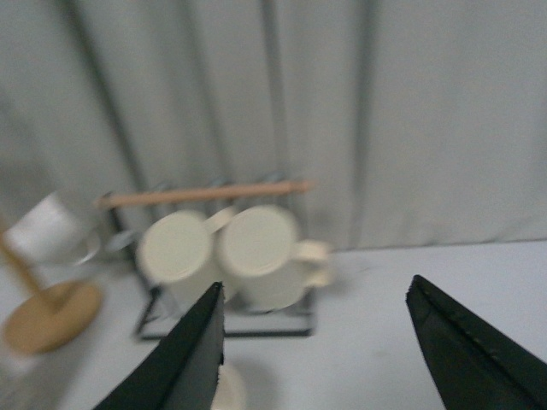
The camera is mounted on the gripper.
### Compare the grey curtain located at column 426, row 111 with point column 49, row 295: which one is closer to the camera?
Measured from the camera, the closer of the grey curtain located at column 426, row 111 and point column 49, row 295 is the grey curtain located at column 426, row 111.

### How much extra depth does point column 368, row 266 have over point column 266, row 388?
Depth-wise, point column 368, row 266 exceeds point column 266, row 388 by 0.126 m.

### Find the depth of point column 356, row 356.
Point column 356, row 356 is at a depth of 0.376 m.

### Which is nearer in depth, point column 132, row 36 or point column 392, row 194?
Point column 132, row 36 and point column 392, row 194 differ in depth, and the closer of them is point column 132, row 36.

### Compute the norm of the vector from point column 266, row 388 to the grey curtain located at column 426, row 111.
The estimated distance from the grey curtain located at column 426, row 111 to point column 266, row 388 is 0.338 m.

### In the actual world, point column 392, row 194 is how far from point column 356, row 356?
The estimated distance from point column 356, row 356 to point column 392, row 194 is 0.198 m.

### Compute the depth of point column 349, row 174 in camera coordinates.
From the lens, point column 349, row 174 is about 0.410 m away.

